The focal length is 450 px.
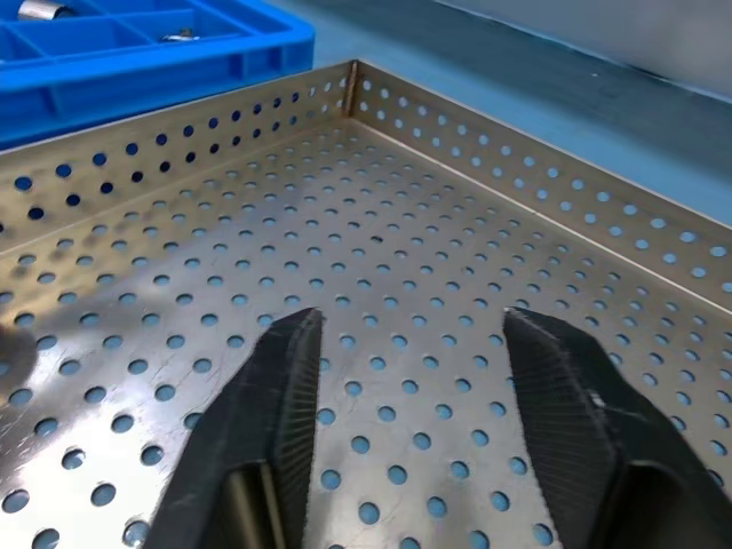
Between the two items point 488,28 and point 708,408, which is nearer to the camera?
point 708,408

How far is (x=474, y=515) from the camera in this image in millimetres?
138

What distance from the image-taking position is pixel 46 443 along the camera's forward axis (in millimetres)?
133

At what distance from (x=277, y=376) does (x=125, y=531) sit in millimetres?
88

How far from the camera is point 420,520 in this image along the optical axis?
0.13 meters

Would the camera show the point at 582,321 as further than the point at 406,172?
No

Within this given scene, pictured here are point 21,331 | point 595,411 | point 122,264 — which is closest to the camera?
point 595,411

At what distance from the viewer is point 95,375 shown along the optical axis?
0.494 feet

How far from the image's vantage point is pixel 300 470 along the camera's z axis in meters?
0.07

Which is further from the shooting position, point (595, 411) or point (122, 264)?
point (122, 264)

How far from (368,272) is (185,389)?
95 mm

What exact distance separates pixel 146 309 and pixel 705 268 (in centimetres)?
27.1

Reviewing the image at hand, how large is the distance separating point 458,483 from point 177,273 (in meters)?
0.14

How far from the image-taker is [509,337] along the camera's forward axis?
10.1 centimetres

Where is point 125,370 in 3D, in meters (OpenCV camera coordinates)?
(-0.080, 0.033, 0.154)

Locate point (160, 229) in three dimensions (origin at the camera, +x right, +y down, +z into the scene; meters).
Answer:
(-0.092, -0.021, 0.208)

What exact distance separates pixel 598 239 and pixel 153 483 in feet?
0.82

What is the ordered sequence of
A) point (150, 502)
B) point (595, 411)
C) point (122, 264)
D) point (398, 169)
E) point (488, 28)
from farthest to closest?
point (488, 28), point (398, 169), point (122, 264), point (150, 502), point (595, 411)

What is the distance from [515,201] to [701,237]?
0.10 metres

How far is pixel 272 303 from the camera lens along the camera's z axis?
0.19 metres

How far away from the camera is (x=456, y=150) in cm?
29.0

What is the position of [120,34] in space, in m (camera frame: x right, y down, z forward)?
(-0.145, -0.147, 0.272)

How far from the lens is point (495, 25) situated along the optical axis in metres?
0.60
